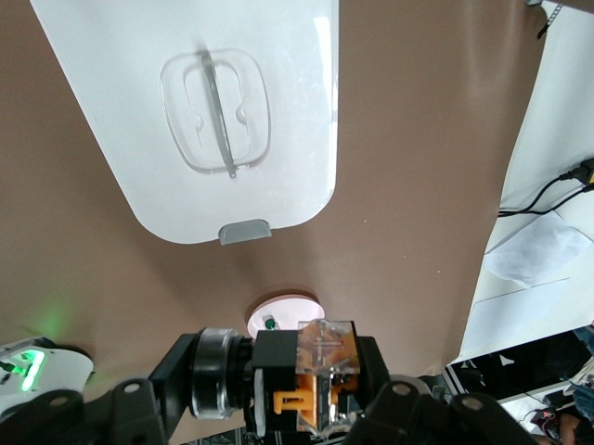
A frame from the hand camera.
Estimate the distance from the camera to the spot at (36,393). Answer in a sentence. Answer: The spot at (36,393) lies at roughly 76.1 centimetres from the camera.
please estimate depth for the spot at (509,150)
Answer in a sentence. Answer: Measured from the camera, the spot at (509,150) is 65.4 centimetres away.
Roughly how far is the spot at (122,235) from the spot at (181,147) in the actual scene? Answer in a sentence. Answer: Taking depth into account, the spot at (122,235) and the spot at (181,147) are 31.8 centimetres apart.
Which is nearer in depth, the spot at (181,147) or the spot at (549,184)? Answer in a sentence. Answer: In the comparison between the spot at (181,147) and the spot at (549,184), the closer to the camera is the spot at (181,147).
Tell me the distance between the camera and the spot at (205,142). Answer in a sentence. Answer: The estimated depth of the spot at (205,142) from the camera is 36.2 centimetres.
